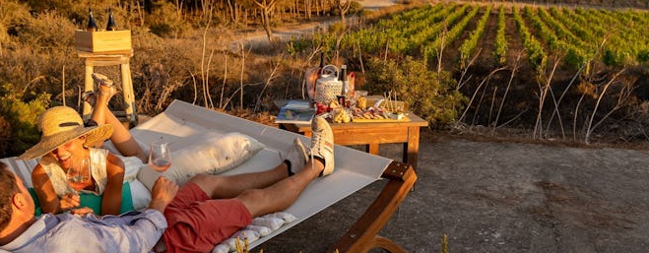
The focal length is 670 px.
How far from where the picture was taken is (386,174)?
3189mm

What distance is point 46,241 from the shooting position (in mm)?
2131

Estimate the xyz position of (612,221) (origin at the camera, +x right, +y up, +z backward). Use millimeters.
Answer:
(1690, -564, -4102)

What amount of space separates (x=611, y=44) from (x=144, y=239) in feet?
58.6

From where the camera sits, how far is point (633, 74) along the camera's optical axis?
13.0m

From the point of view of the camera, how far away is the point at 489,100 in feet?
38.9

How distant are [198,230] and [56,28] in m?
10.6

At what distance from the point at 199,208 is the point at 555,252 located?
6.56 feet

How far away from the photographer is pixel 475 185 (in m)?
4.74

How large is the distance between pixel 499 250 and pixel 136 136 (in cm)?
236

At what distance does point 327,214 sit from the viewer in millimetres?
4085

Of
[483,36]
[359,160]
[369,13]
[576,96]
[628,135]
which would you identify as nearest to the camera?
[359,160]

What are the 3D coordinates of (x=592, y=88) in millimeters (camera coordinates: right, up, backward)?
(4215, 608, -10962)

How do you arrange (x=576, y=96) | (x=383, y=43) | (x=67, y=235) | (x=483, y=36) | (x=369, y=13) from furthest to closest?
(x=369, y=13), (x=483, y=36), (x=383, y=43), (x=576, y=96), (x=67, y=235)

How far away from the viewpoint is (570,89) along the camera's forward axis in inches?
479

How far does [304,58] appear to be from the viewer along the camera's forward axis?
44.2ft

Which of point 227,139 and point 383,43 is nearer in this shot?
point 227,139

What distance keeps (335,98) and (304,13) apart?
29276mm

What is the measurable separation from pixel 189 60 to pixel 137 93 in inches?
74.4

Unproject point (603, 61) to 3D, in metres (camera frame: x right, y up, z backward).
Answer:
(6.19, 1.45, -15.49)

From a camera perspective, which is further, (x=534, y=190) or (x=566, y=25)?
(x=566, y=25)

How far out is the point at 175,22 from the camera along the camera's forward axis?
21.6m
